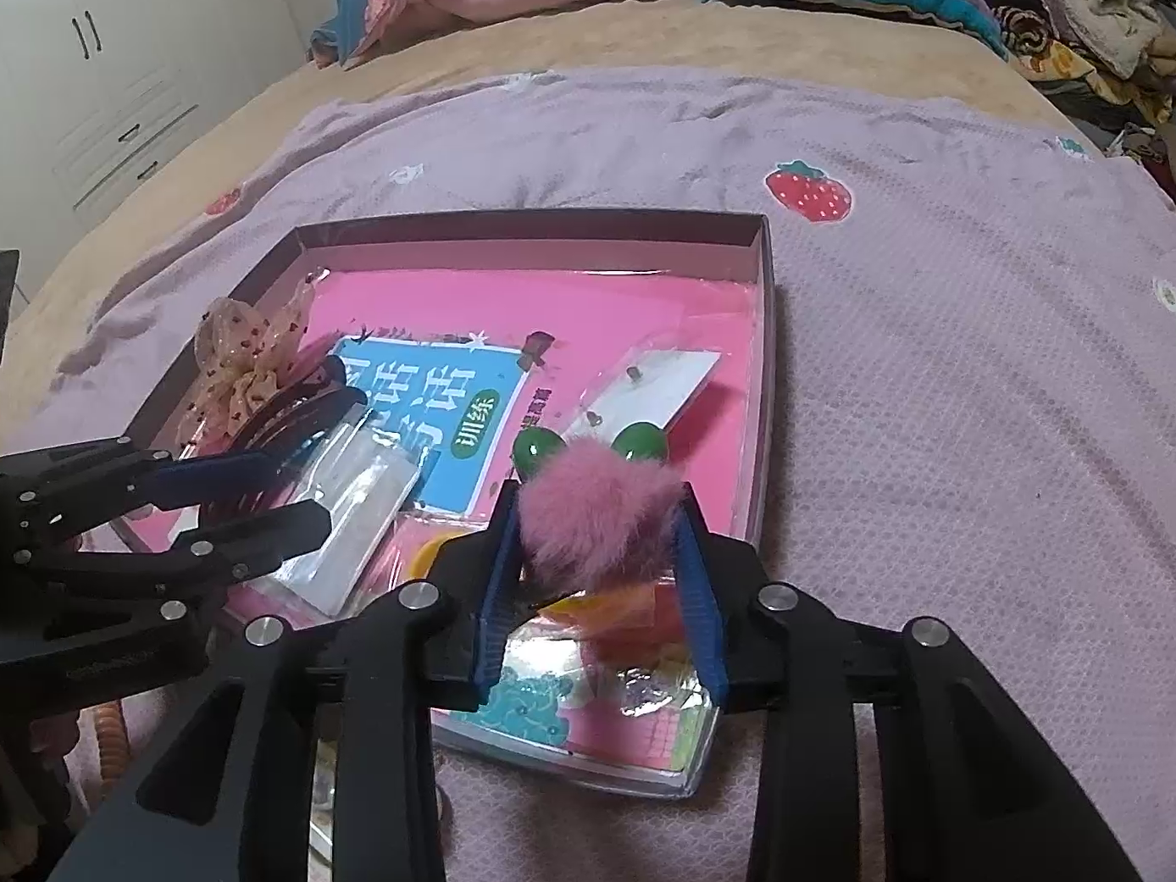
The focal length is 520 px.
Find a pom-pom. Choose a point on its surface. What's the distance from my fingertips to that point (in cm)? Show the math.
Where the fingertips would meet: at (598, 512), depth ≈ 12.9 cm
Pom-pom: at (596, 513), depth ≈ 9.9 cm
Ahead = object depth − fingertip depth = 9.9 − 12.9 = -3.0 cm
Right of the fingertips ≈ -0.1 cm
Down from the fingertips ≈ -0.8 cm
Straight-line distance = √(ahead² + right² + down²) = √((-3.0)² + (-0.1)² + (-0.8)²) = 3.1 cm
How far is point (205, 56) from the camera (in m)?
1.57
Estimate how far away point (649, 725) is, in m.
0.12
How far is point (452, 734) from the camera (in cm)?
10.5
